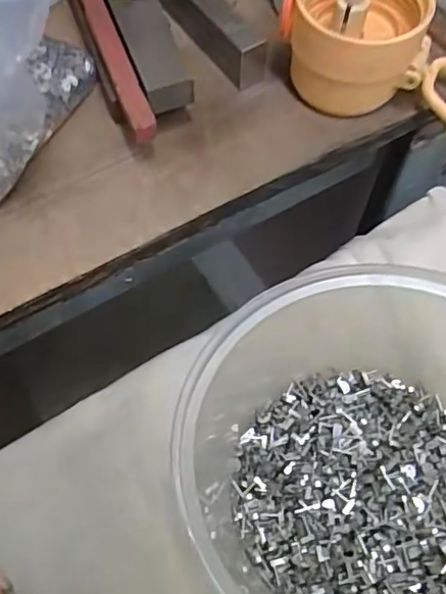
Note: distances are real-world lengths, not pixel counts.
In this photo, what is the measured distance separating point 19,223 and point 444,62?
0.230 meters

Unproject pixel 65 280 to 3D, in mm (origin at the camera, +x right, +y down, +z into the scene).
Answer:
(-73, -8, 272)

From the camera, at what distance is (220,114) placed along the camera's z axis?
1.050ft

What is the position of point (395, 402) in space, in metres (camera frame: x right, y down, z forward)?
(0.073, 0.045, 0.250)

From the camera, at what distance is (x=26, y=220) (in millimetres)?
292

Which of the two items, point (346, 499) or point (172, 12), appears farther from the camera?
point (172, 12)

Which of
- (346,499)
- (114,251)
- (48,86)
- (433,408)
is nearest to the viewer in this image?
(346,499)

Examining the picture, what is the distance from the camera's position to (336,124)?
0.323 metres

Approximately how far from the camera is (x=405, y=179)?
14.87 inches

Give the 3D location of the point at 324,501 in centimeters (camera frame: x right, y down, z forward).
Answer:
(4.0, 8.1, 22.8)

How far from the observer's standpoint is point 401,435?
23.9cm

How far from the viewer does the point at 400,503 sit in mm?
224

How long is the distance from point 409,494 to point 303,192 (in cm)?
19.2

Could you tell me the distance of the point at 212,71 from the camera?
33.8cm

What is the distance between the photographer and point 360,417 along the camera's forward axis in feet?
0.796

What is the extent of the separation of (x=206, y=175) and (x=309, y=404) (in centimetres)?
12.5

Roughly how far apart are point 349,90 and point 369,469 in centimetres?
18.4

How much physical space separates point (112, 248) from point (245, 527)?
0.140 m

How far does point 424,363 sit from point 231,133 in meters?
0.152

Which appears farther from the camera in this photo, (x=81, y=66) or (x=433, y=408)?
(x=81, y=66)

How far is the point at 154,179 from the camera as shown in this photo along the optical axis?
302 mm

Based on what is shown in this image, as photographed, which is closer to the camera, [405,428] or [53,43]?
[405,428]

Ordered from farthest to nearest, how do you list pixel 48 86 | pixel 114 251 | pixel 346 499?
pixel 48 86
pixel 114 251
pixel 346 499
